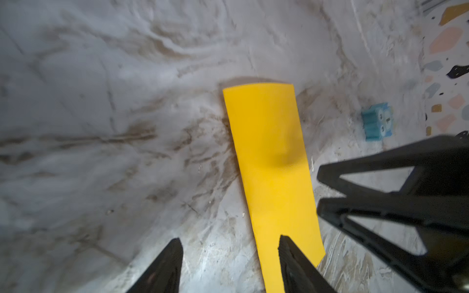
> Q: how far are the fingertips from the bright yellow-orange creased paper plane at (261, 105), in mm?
108
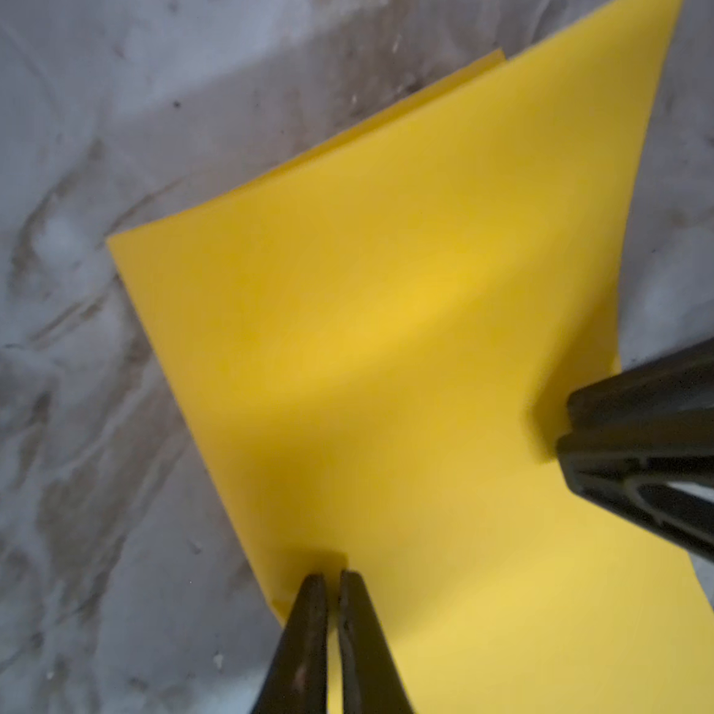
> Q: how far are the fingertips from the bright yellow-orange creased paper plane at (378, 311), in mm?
63
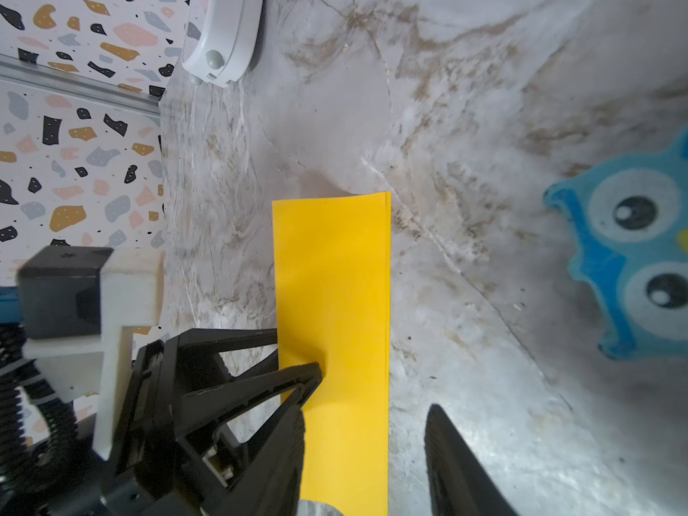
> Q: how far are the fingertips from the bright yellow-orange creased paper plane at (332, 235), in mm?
104
